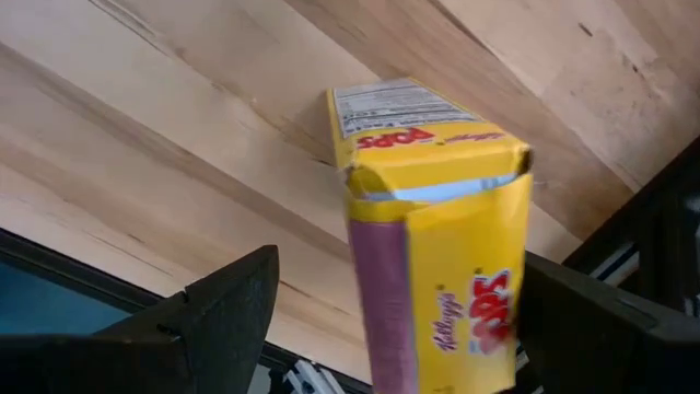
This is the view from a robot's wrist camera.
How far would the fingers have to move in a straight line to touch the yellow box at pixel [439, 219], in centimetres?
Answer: 4.2
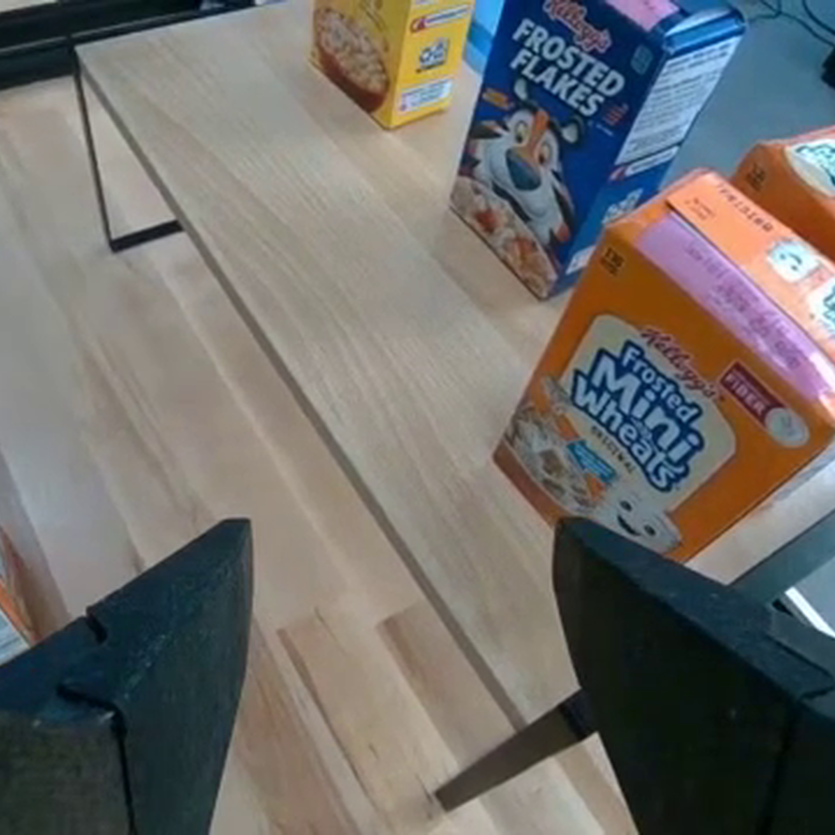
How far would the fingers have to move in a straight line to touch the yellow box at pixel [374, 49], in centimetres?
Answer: 32.1
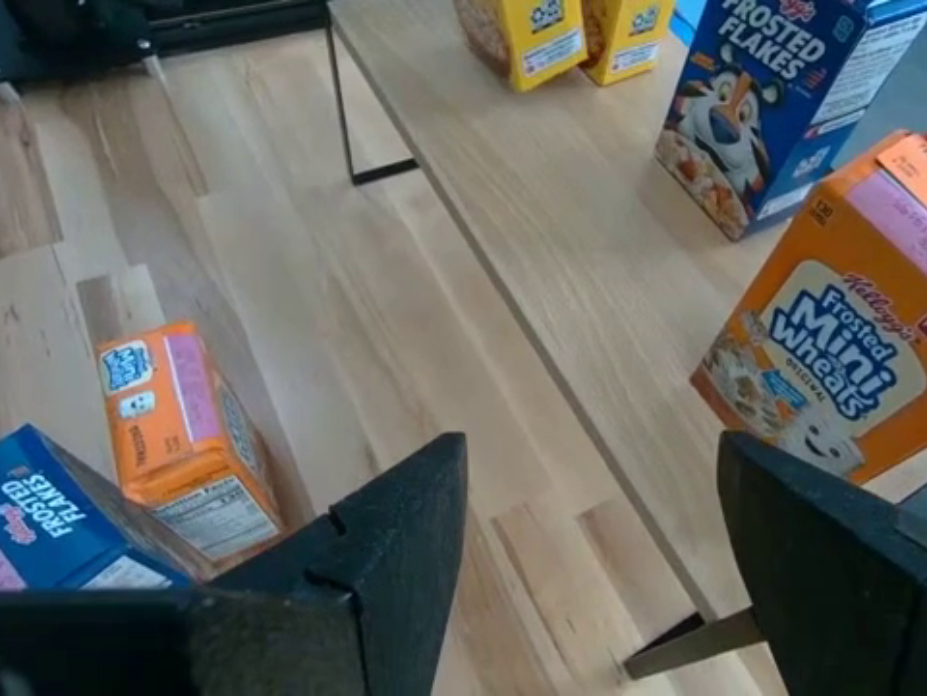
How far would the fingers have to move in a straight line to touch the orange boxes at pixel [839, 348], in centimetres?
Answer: 10.6
